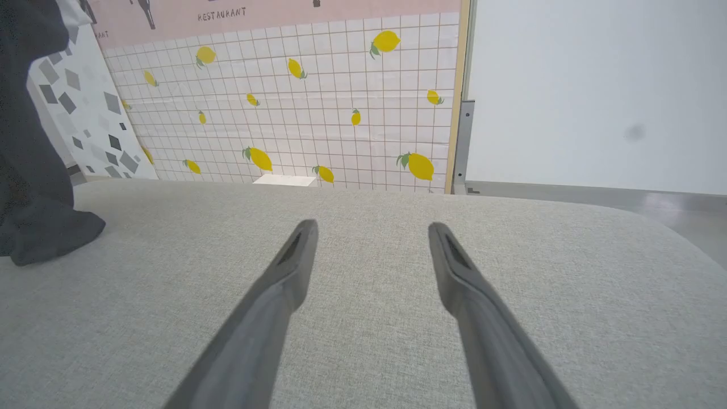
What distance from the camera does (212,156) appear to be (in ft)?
3.457

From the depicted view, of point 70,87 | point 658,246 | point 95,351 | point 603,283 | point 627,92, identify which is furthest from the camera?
point 70,87

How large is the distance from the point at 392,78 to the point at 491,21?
0.328 meters

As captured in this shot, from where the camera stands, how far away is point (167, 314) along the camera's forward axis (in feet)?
0.759

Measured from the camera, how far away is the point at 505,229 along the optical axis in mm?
319

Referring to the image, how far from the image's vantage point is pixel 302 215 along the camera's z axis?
35.7cm

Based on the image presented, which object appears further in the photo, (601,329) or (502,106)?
(502,106)

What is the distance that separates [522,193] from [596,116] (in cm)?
30.8

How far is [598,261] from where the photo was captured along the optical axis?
27.2cm

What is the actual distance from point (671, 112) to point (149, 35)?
5.187ft

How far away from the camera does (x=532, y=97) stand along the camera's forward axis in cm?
82.2

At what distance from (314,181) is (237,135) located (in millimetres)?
315

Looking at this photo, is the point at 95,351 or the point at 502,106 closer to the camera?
the point at 95,351

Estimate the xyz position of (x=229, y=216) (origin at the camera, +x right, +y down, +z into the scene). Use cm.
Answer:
(-17.4, 1.7, 36.6)

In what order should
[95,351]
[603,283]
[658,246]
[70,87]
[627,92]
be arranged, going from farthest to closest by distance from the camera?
1. [70,87]
2. [627,92]
3. [658,246]
4. [603,283]
5. [95,351]

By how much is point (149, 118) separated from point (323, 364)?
1.232m

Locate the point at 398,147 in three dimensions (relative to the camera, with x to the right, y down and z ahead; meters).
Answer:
(0.108, -0.166, 0.834)

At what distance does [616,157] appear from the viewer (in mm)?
836

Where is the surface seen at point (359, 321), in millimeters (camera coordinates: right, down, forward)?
(-2, 93, 219)

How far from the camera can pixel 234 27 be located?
2.582 ft

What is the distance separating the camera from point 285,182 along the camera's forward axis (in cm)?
95.7

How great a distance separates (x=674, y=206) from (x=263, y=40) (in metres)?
1.377

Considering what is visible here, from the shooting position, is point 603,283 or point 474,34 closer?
point 603,283
